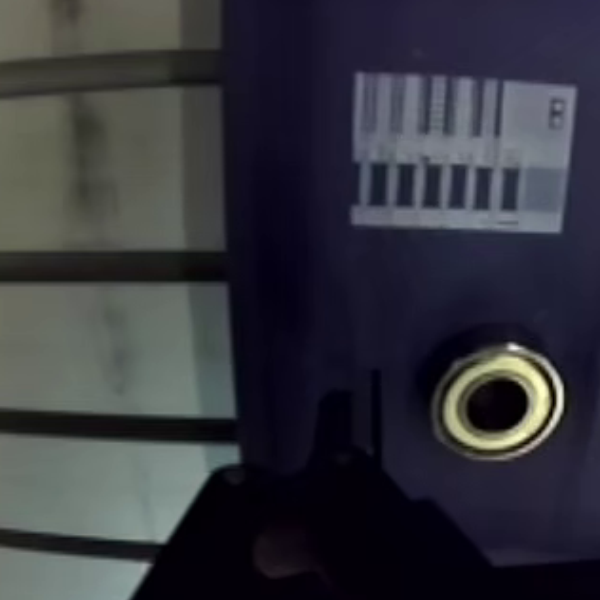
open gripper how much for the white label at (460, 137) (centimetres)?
Measured across, the white label at (460, 137) comes to 4 cm.
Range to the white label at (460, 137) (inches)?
The white label at (460, 137) lies at roughly 6 in from the camera.
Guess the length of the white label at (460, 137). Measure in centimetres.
The estimated length of the white label at (460, 137) is 5 cm.
